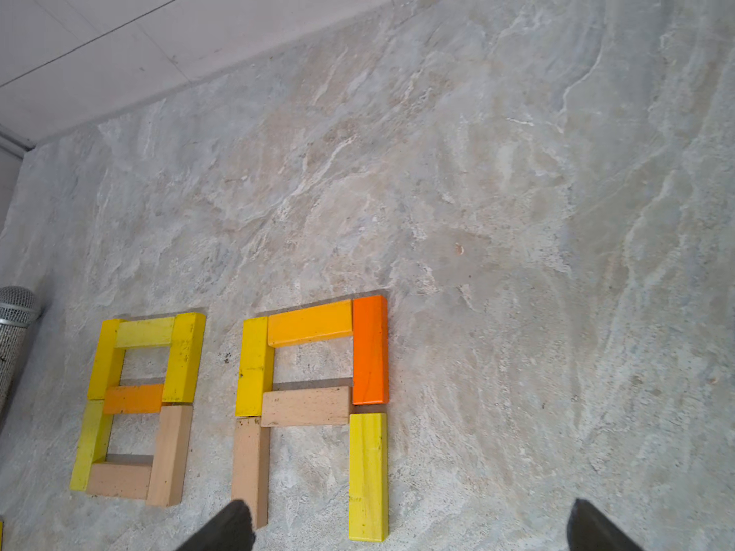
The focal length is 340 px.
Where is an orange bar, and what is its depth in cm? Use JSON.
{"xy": [369, 310], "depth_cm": 31.1}
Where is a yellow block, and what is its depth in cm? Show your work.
Pixel: (369, 423)
Edges: (349, 477), (387, 477)
Size in the image = 387 - 349 = 38 px
True size ≈ 3.2 cm
Depth = focal length × true size / size in the image = 340 × 3.2 / 38 = 28.6 cm
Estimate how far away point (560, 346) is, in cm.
26.6
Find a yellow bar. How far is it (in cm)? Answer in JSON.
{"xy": [254, 384], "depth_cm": 33.1}
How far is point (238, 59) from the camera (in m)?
0.47
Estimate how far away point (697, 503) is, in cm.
21.8
